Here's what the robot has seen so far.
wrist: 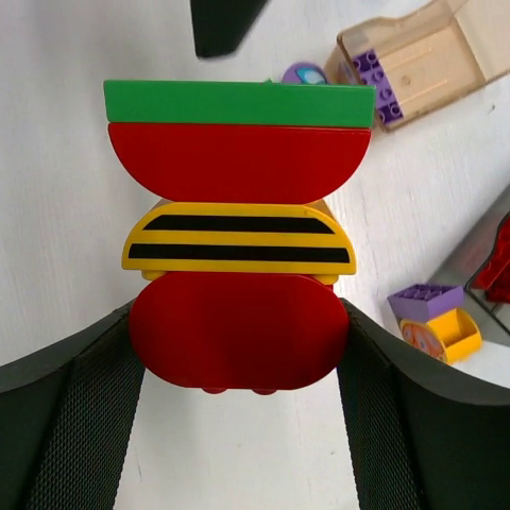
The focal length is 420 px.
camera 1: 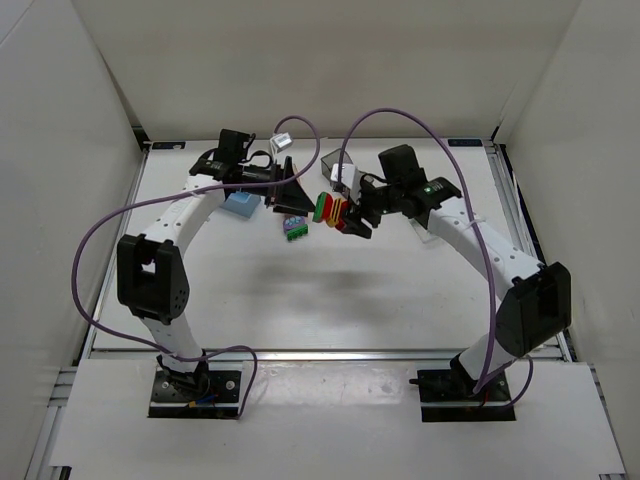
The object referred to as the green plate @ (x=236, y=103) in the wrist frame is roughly 2.5 in long.
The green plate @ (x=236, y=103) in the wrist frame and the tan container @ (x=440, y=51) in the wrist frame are 14.4 in apart.
